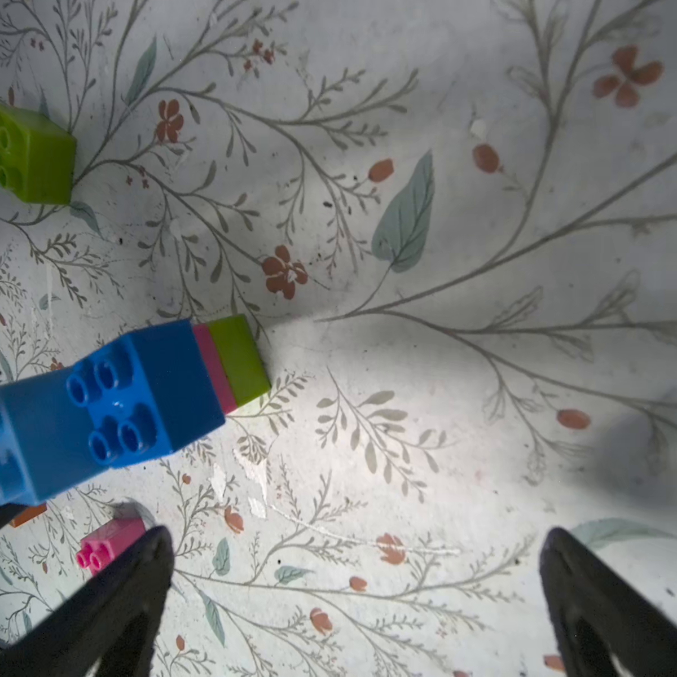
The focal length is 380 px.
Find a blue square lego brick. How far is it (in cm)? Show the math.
Location: (141, 384)
Endpoints: (121, 337), (164, 455)
Size in the image = √((164 - 121)² + (455 - 337)²) = 126 px
Real size ≈ 3.1 cm
Distance = focal length · real size / size in the image = 380 · 3.1 / 126 = 9.3 cm
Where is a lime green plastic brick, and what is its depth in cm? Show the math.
Location: (29, 153)
Endpoints: (20, 199), (30, 111)
Size in the image = √((30 - 20)² + (199 - 111)²) = 89 px
Real size ≈ 3.8 cm
Distance = focal length · real size / size in the image = 380 · 3.8 / 89 = 16.2 cm
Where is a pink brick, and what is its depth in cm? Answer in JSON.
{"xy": [104, 544], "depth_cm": 20.6}
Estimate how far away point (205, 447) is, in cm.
18.1
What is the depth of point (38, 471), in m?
0.102
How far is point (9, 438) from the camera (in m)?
0.101
